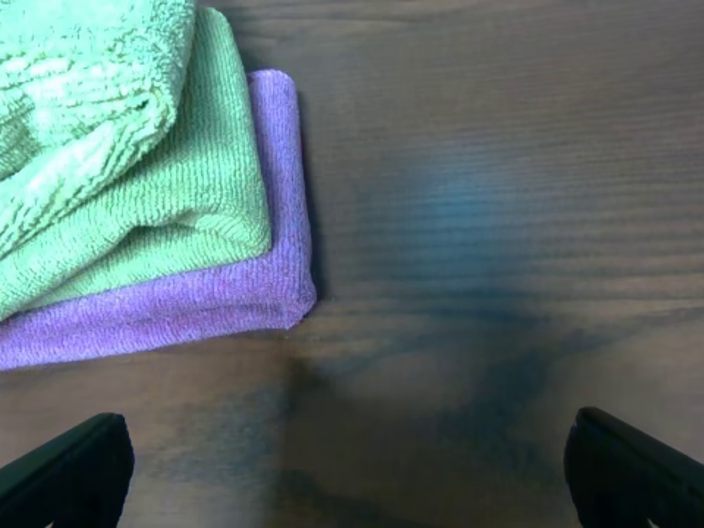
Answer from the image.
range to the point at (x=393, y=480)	6 inches
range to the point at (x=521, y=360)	7 inches
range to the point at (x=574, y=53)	10 inches
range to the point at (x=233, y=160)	6 inches
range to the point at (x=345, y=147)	9 inches
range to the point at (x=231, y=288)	7 inches
